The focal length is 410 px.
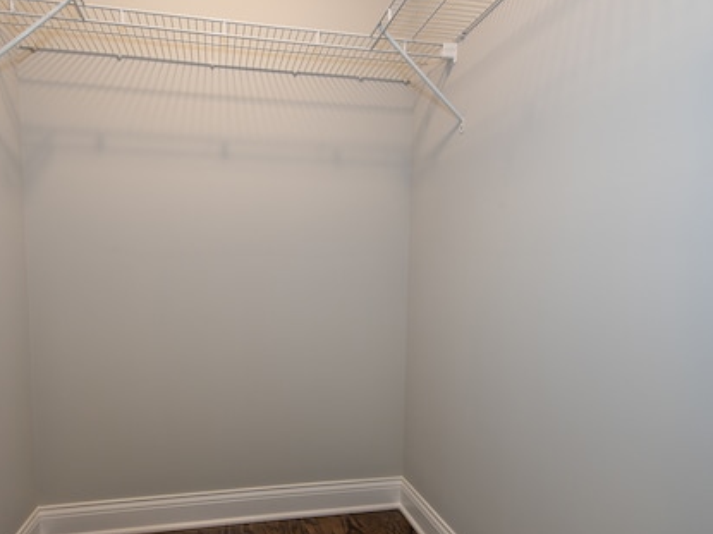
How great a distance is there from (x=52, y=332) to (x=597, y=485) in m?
1.88

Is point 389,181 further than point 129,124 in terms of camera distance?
Yes

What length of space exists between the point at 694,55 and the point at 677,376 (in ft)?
2.04

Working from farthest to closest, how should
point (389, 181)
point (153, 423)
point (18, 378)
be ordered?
point (389, 181)
point (153, 423)
point (18, 378)

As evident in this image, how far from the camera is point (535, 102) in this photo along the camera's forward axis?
1323 millimetres

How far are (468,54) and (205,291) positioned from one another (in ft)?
4.41

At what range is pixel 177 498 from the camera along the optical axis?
161 centimetres

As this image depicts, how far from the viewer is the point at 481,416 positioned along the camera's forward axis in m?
1.47

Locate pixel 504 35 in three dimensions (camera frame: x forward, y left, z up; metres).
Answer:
(1.48, -0.44, 0.72)

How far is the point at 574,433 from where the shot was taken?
1133mm

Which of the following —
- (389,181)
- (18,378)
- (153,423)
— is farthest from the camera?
(389,181)

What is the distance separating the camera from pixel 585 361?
1.12 metres

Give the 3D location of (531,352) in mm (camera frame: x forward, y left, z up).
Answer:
(1284, -494, -261)

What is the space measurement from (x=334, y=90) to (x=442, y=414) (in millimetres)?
1445

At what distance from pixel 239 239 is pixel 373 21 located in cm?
112

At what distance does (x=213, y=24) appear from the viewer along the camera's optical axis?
65.8 inches

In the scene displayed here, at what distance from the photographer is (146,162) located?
5.19ft

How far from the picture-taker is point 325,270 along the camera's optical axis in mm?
1850

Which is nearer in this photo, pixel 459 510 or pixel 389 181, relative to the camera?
pixel 459 510

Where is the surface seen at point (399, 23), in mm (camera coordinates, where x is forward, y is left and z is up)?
(1944, -153, 1044)

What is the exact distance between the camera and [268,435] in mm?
1761

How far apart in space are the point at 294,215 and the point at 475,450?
3.81ft
